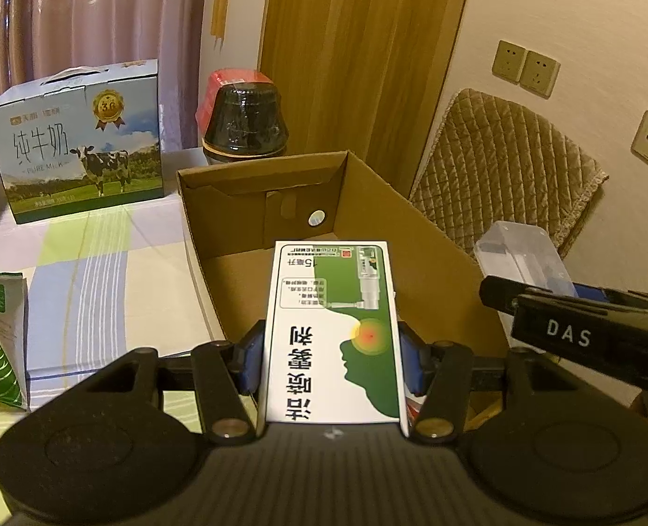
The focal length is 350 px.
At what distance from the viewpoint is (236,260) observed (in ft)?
1.41

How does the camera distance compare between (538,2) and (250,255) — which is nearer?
(250,255)

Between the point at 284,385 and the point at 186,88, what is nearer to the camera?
the point at 284,385

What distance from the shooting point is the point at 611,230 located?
0.51m

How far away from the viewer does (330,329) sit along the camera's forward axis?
136 mm

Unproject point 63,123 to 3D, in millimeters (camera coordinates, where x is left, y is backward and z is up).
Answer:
(356, -349, 182)

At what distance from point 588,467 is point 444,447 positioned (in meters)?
0.03

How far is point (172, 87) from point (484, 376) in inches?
58.22

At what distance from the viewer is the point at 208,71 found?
1.00 meters

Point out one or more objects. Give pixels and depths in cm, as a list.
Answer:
- blue milk carton [77, 143]: 37.9 cm
- open cardboard box [433, 245]: 32.3 cm
- dark wrapped pot [243, 118]: 43.7 cm
- wooden door [364, 49]: 64.9 cm
- striped cloth [88, 273]: 37.1 cm

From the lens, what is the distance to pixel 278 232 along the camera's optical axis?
44.7cm

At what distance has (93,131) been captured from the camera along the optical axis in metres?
0.38

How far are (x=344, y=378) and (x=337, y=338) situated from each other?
0.02 m

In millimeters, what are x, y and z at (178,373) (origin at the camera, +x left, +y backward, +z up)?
(41, -89, -32)

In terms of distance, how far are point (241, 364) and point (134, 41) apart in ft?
4.69

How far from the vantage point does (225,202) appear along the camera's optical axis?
1.246ft

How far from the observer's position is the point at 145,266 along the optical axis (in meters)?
0.40

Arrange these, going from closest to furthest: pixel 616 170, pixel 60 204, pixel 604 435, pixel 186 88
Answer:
1. pixel 604 435
2. pixel 60 204
3. pixel 616 170
4. pixel 186 88
